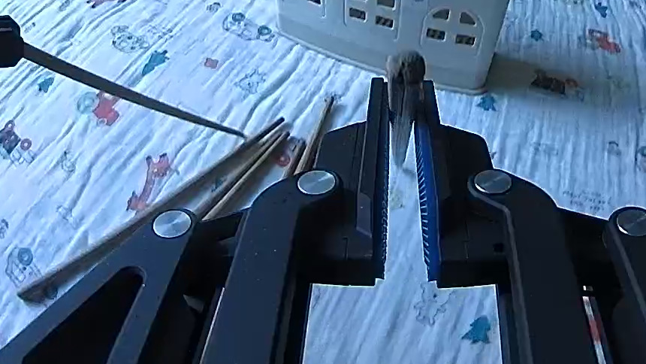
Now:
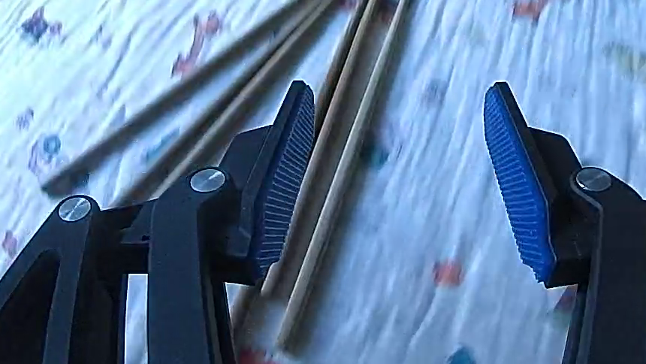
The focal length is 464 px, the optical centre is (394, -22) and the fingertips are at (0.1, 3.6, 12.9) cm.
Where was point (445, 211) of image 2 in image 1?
[351, 354]
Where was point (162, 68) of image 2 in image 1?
[119, 201]
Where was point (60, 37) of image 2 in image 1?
[29, 155]
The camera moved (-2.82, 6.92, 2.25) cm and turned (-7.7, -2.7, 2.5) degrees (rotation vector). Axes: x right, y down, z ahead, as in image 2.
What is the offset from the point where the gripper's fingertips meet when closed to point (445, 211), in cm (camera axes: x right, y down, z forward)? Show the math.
Match in image 1: (351, 354)
Lens distortion: too large to triangulate
Depth ≈ 19.0 cm
Right of the camera ≈ 2.3 cm
Down from the camera ≈ 10.5 cm
From the fingertips = (right, down, depth) - fingertips = (2.3, 10.5, 19.0) - (0.1, 3.6, 12.9) = (2.2, 6.9, 6.1) cm
Between the fingers? no
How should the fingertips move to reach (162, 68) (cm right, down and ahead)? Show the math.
Match in image 1: (119, 201)
Lens distortion: too large to triangulate
Depth ≈ 24.6 cm
Right of the camera ≈ -13.7 cm
Down from the camera ≈ 5.3 cm
From the fingertips = (right, down, depth) - fingertips = (-13.7, 5.3, 24.6) - (0.1, 3.6, 12.9) = (-13.8, 1.7, 11.7) cm
Between the fingers? no
